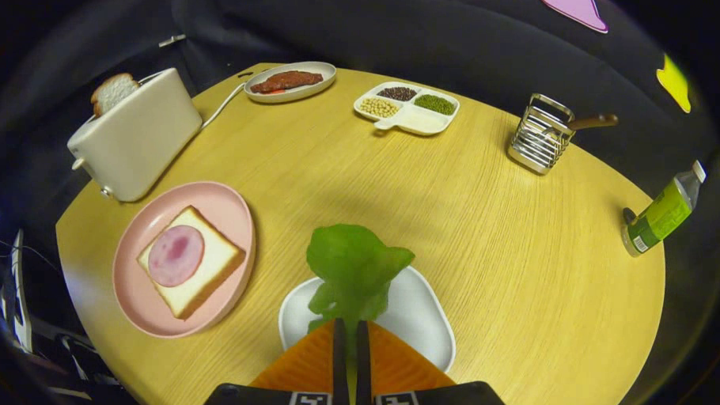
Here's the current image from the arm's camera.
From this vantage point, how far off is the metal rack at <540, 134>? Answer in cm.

About 29.6 cm

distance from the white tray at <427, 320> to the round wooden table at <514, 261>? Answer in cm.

About 12.2 cm

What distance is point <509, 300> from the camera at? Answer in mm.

About 207 mm

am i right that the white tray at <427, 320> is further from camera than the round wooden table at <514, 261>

No

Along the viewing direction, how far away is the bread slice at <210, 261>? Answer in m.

About 0.220 m

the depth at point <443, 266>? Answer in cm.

About 23.9 cm

